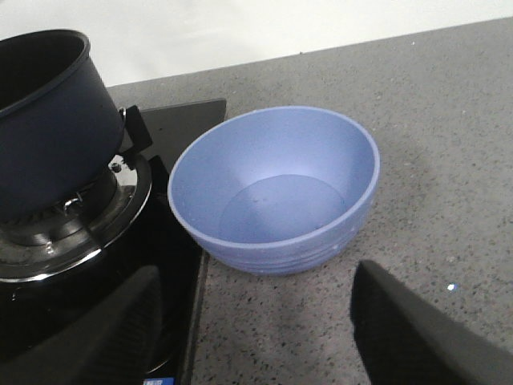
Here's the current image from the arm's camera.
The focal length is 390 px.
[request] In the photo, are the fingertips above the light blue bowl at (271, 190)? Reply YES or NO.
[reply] NO
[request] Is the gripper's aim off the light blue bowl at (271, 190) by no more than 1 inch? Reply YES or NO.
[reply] NO
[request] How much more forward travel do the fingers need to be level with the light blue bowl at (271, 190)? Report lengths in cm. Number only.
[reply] 22.2
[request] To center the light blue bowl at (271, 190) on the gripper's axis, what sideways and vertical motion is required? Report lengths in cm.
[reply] right: 1.3 / down: 5.5
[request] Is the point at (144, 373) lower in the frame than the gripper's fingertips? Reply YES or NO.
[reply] YES
